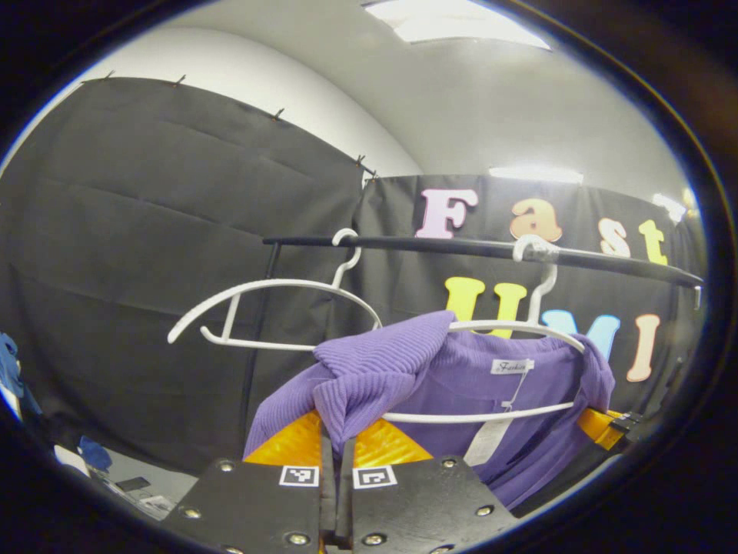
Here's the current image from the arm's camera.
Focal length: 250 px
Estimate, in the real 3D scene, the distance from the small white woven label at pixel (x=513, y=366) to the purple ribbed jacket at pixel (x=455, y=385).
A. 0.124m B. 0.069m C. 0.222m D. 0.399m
B
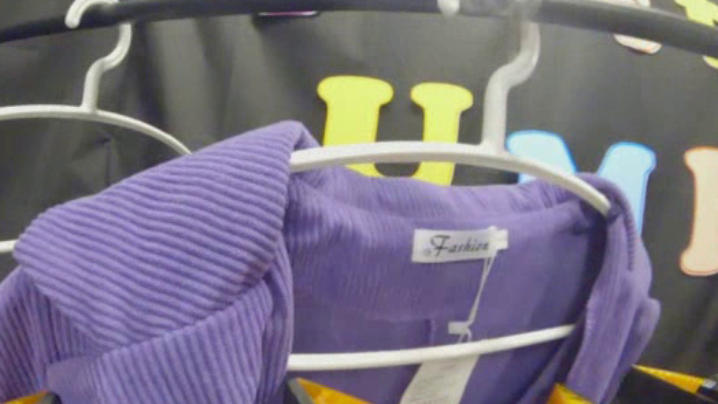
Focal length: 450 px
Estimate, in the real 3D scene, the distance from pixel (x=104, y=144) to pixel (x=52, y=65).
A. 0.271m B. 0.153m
A
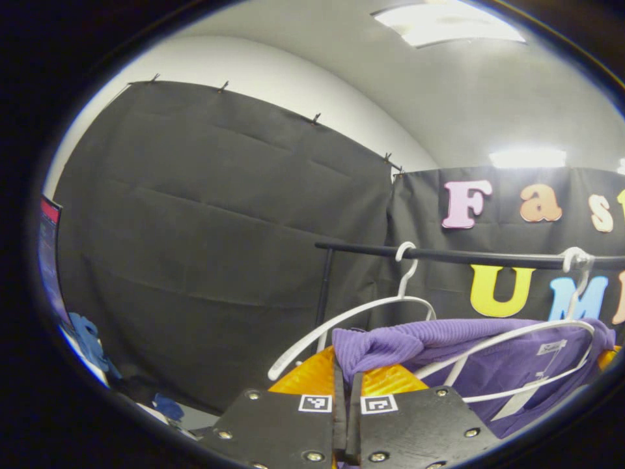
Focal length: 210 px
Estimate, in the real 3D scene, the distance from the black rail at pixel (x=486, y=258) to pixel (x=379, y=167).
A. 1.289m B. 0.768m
A
